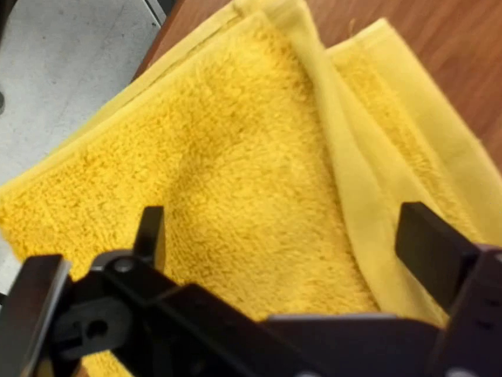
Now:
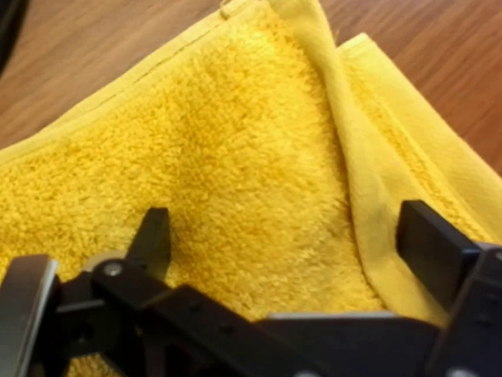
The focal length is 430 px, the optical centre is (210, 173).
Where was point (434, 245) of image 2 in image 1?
on the gripper
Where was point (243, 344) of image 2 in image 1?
on the gripper
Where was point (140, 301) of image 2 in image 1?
on the gripper
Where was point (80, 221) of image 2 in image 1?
moved
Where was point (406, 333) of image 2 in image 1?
on the gripper
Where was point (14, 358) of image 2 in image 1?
on the gripper
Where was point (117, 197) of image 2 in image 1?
moved
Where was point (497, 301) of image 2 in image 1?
on the gripper
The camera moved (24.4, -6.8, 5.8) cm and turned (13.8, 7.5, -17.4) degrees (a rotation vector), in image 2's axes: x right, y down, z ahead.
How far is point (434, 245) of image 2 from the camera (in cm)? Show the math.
Same point in image 1: it moves with the camera, so can't triangulate
Depth ~ 13.7 cm
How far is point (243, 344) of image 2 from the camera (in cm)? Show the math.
Same point in image 1: it moves with the camera, so can't triangulate
Depth ~ 7.9 cm
